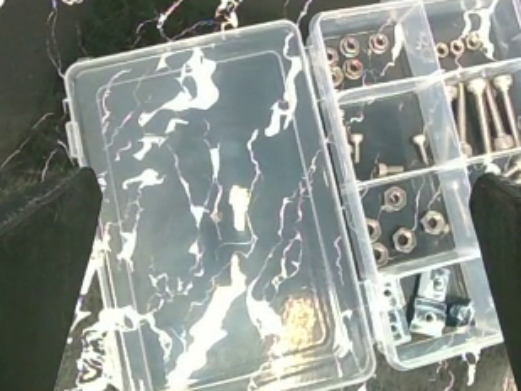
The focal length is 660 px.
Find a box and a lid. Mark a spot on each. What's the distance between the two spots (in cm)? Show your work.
Box: at (275, 245), depth ≈ 38.0 cm
Lid: at (233, 289), depth ≈ 37.1 cm
Gap across the image ≈ 3.3 cm
Depth gap = 38.0 - 37.1 = 0.9 cm
Straight-line distance = √(gap across the image² + depth gap²) = √(3.3² + 0.9²) = 3.4 cm
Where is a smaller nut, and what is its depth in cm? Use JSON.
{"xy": [402, 238], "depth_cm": 39.2}
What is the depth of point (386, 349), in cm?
34.5
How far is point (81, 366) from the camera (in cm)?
34.9
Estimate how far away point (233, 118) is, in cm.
39.0
